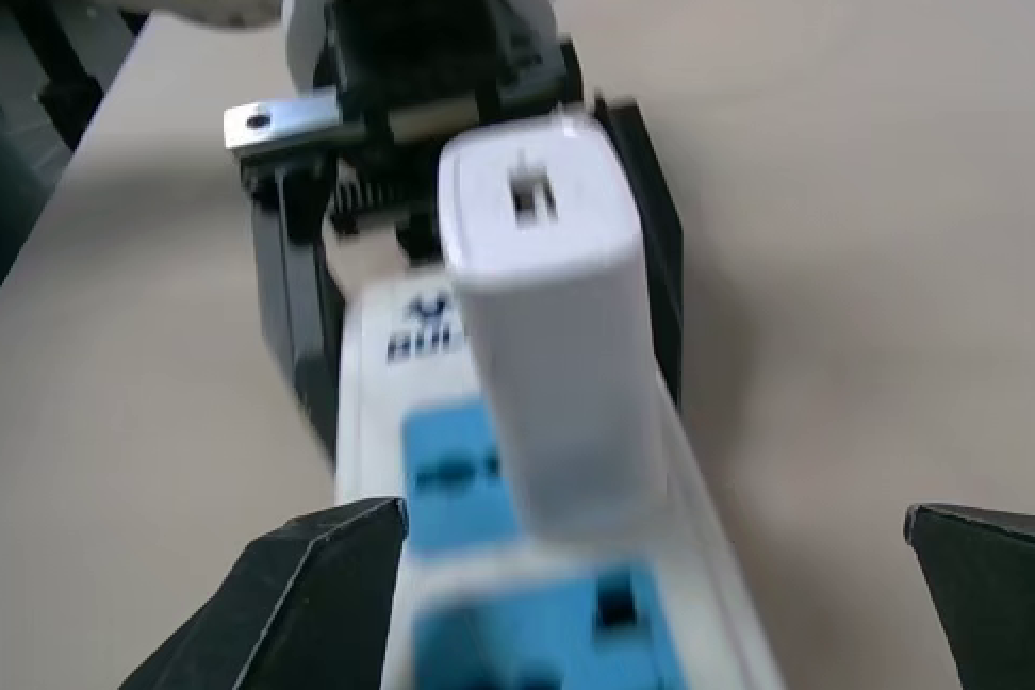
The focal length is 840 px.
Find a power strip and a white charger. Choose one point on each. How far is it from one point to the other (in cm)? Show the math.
Power strip: at (529, 652), depth: about 11.2 cm
White charger: at (539, 220), depth: about 11.1 cm
Difference in the image plane: about 5.8 cm
Depth difference = 11.2 - 11.1 = 0.1 cm
Straight-line distance = sqrt(difference in the image plane^2 + depth difference^2) = sqrt(5.8^2 + 0.1^2) = 5.8 cm
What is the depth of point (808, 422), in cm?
18.2
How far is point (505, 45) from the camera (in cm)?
18.6
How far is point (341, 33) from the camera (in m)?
0.182
